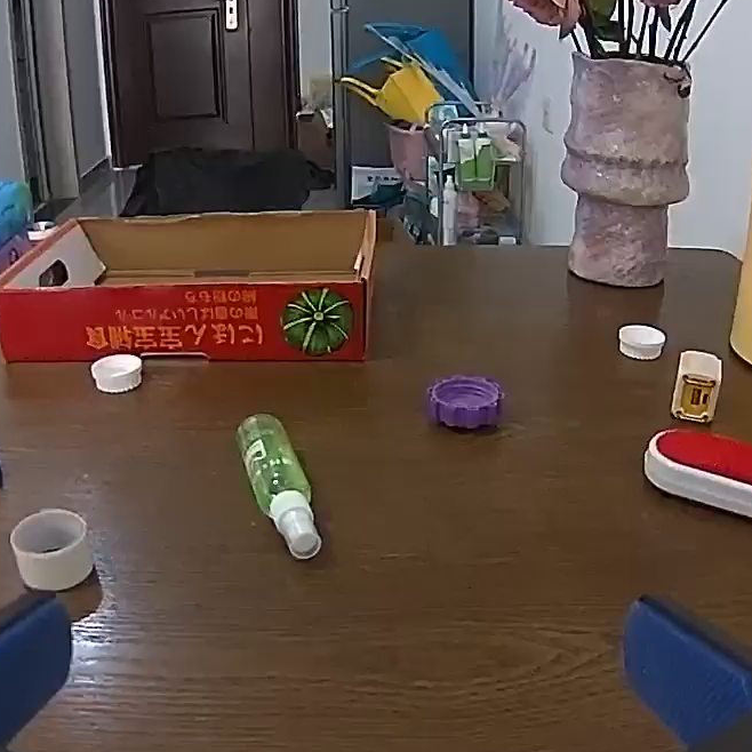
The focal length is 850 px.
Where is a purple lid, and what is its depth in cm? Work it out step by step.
Pixel: (465, 401)
Edges: (428, 402), (501, 402)
Size in the image = 501 − 428 = 73 px
Actual size ≈ 5.2 cm
Depth = focal length × actual size ÷ size in the image = 850 × 5.2 ÷ 73 = 60.5 cm
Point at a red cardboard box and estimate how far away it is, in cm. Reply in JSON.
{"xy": [237, 288], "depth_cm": 67.5}
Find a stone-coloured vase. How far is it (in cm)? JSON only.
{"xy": [631, 108], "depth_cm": 76.5}
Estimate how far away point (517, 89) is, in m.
2.443
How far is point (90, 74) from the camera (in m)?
4.561
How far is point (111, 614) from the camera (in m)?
0.430
